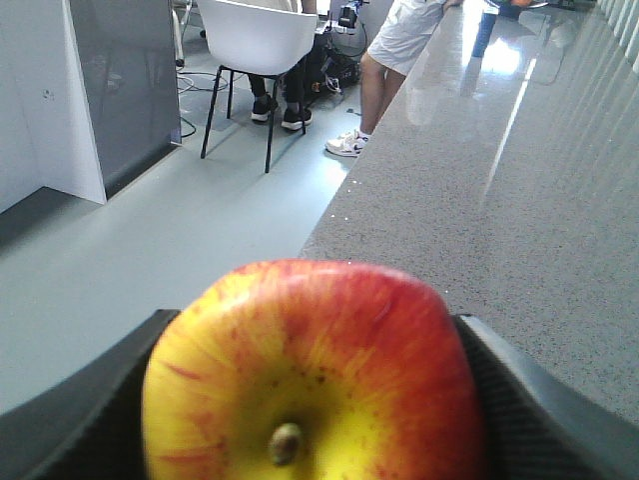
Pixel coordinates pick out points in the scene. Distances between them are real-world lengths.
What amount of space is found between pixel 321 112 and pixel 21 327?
85.36 inches

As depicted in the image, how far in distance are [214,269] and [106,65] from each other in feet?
3.05

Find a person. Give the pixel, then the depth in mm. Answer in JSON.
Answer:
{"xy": [393, 41], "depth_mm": 2333}

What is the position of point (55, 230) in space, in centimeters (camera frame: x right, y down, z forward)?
(-107.4, 2.4, 203.4)

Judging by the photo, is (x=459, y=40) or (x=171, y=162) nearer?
(x=459, y=40)

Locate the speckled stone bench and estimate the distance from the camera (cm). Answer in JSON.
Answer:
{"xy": [499, 201], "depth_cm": 90.6}

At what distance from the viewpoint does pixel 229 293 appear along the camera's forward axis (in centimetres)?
9.5

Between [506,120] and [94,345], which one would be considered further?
[94,345]

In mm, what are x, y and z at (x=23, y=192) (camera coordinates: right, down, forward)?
(-1297, -142, 2192)

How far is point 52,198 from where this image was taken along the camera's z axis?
7.245 ft

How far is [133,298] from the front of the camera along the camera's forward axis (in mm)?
1774

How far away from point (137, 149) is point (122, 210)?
0.34 m

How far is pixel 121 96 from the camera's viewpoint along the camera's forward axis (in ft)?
7.02

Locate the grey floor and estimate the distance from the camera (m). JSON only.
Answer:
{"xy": [150, 260], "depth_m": 1.943}

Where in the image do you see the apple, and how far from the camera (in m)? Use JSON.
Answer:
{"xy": [314, 369], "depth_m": 0.090}

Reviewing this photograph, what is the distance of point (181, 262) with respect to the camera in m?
1.95

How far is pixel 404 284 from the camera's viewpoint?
101 millimetres

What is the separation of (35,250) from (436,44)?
167.9 cm

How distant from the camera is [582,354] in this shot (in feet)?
2.05

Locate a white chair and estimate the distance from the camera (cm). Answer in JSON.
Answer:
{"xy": [260, 34], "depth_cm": 222.8}

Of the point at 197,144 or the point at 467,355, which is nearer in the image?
the point at 467,355

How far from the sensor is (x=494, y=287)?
2.338 feet
